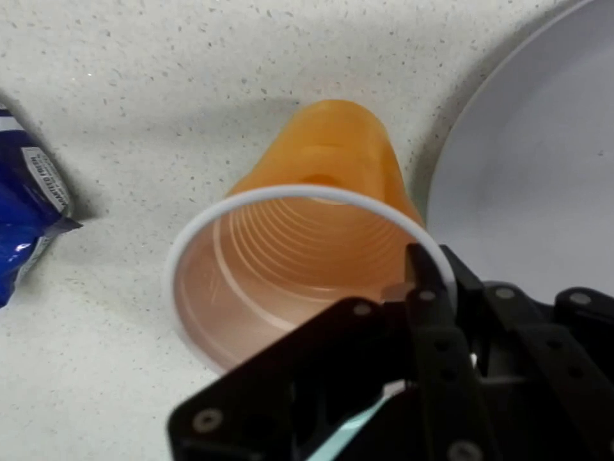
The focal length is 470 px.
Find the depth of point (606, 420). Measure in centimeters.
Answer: 7.1 cm.
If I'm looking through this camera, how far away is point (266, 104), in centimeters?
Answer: 27.3 cm.
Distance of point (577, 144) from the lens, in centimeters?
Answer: 26.1 cm.
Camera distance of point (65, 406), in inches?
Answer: 17.0 in.
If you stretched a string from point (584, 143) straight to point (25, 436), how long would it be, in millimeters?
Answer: 527 mm.
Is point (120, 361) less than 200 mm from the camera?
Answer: Nope.
